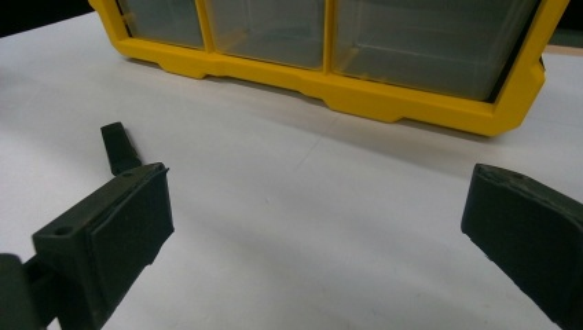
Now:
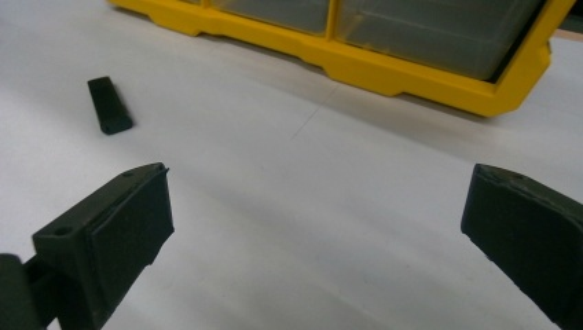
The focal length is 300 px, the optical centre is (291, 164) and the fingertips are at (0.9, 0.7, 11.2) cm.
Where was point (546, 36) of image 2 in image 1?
[537, 54]
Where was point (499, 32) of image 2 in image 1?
[493, 53]
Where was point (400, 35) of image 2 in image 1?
[395, 63]
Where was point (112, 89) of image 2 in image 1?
[123, 133]
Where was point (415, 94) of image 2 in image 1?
[416, 118]
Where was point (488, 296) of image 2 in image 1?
[509, 324]
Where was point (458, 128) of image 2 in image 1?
[462, 149]
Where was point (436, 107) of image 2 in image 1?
[438, 130]
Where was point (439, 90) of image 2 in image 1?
[438, 113]
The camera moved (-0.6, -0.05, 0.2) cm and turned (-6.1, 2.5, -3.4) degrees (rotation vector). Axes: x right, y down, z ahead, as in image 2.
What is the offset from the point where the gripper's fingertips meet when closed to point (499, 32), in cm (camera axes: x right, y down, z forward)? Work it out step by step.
In image 1: (493, 53)
Lens distortion: small
Corrected for the turn = (493, 53) rotated by (6.1, -2.5, 3.4) degrees = (490, 31)
Parallax in x = 490 − 499 = -9 px, too small to triangulate
Estimated depth ≈ 17.7 cm
Right of the camera ≈ 12.5 cm
Down from the camera ≈ -7.9 cm
Offset = (right, down, depth) − fingertips = (12.5, -7.9, 17.7) − (0.9, 0.7, 11.2) = (11.6, -8.6, 6.5) cm
If I closed now, would that point be between the fingertips? no
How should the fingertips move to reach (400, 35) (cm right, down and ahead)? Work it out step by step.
In image 1: (395, 63)
Lens distortion: small
Corrected for the turn = (395, 63) rotated by (6.1, -2.5, 3.4) degrees = (391, 34)
Parallax in x = 391 − 400 = -9 px, too small to triangulate
Estimated depth ≈ 20.4 cm
Right of the camera ≈ 7.5 cm
Down from the camera ≈ -8.9 cm
Offset = (right, down, depth) − fingertips = (7.5, -8.9, 20.4) − (0.9, 0.7, 11.2) = (6.6, -9.6, 9.2) cm
If I closed now, would that point be between the fingertips? no
